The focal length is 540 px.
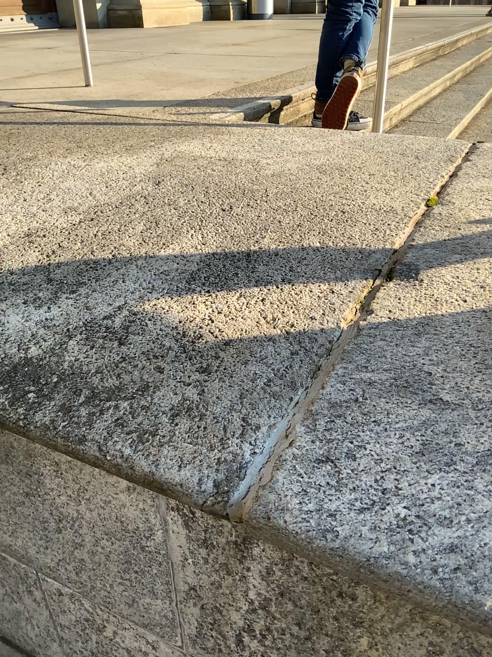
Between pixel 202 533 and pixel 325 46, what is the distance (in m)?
2.14

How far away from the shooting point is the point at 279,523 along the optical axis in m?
0.45

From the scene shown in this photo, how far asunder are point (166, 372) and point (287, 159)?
874mm

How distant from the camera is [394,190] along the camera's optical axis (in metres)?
1.10

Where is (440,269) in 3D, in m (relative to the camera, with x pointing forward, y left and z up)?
(0.79, -0.28, 0.08)

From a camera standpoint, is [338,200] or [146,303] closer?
[146,303]

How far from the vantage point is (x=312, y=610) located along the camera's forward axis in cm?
68

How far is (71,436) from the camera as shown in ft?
1.75

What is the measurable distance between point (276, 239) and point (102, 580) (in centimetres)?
65

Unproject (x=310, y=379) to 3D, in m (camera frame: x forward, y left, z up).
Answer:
(0.59, -0.07, -0.06)

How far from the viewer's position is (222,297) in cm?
74

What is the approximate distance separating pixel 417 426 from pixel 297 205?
0.60 metres

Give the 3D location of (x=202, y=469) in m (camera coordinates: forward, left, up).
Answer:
(0.49, 0.04, -0.13)

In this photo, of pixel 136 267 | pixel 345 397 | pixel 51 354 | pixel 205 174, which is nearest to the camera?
pixel 345 397

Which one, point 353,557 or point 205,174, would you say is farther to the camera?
point 205,174

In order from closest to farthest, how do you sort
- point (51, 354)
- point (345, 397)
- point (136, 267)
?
1. point (345, 397)
2. point (51, 354)
3. point (136, 267)

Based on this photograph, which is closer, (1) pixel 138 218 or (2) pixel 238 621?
(2) pixel 238 621

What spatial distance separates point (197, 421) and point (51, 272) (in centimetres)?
41

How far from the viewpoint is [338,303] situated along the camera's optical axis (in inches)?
28.4

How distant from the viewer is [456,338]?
25.2 inches

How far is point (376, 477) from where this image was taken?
0.47 meters

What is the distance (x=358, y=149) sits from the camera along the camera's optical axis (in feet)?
4.72

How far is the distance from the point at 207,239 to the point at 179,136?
2.68 feet
